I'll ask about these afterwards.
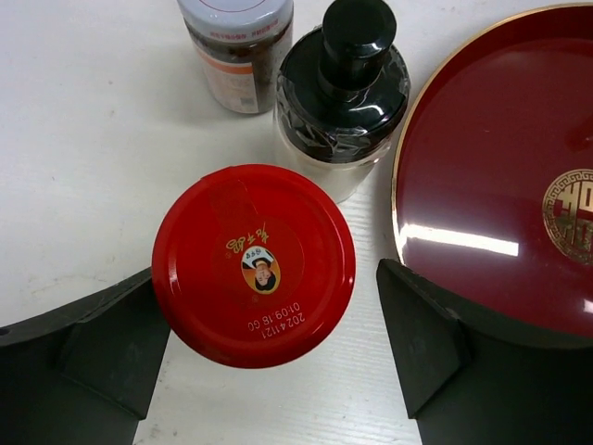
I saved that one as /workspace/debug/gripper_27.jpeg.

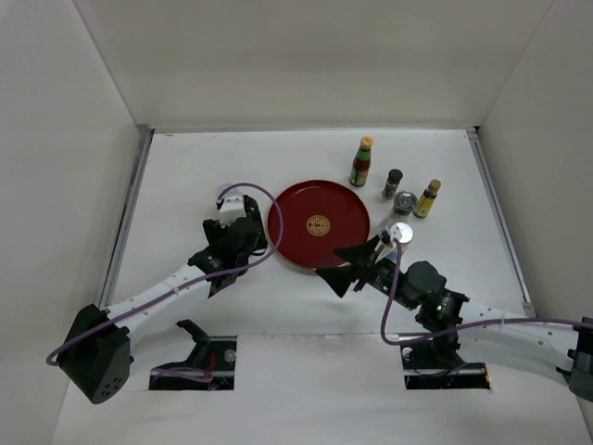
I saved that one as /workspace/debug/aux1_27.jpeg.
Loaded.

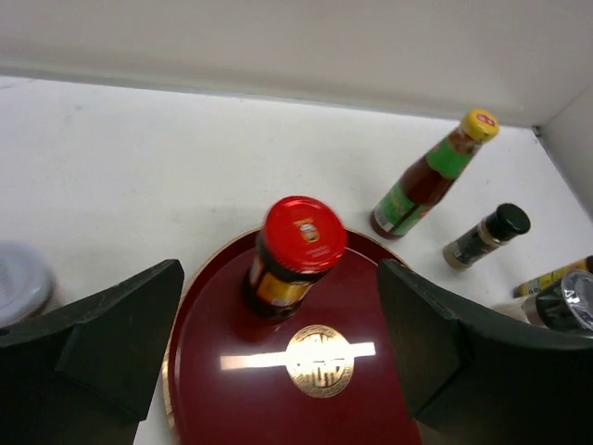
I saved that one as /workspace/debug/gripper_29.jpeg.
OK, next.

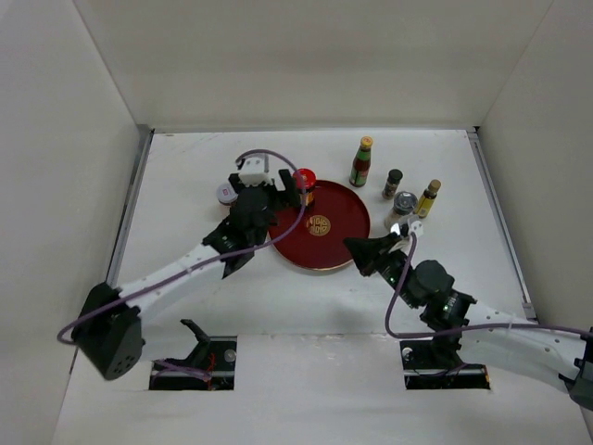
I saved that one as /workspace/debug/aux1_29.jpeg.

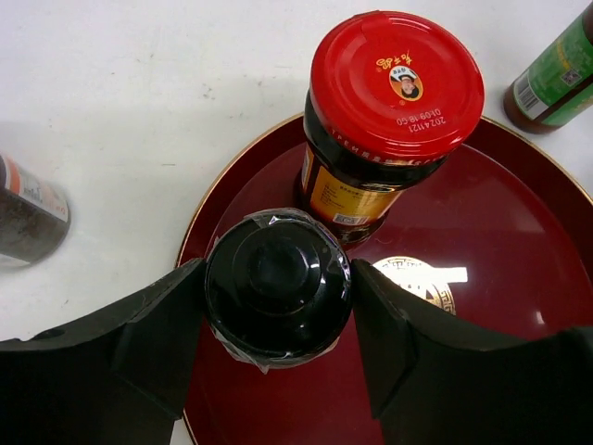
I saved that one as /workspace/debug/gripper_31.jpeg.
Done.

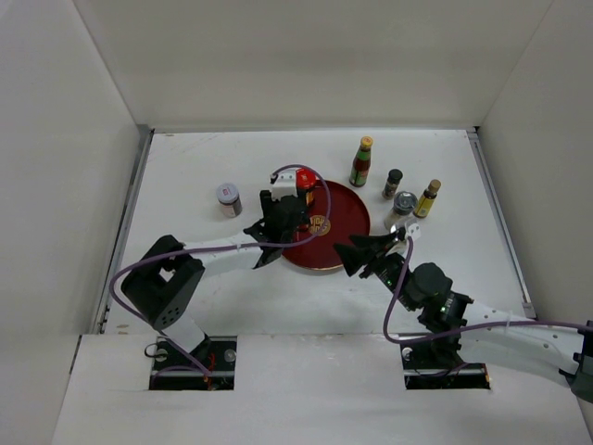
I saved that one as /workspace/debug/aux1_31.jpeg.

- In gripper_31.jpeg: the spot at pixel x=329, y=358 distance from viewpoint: 231 millimeters
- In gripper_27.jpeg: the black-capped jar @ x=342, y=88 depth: 137 millimeters
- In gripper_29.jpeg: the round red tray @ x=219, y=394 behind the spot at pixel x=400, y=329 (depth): 204 millimeters
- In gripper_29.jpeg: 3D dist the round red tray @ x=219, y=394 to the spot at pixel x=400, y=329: 255 millimeters
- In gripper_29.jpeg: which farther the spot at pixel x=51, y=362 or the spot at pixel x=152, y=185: The spot at pixel x=152, y=185
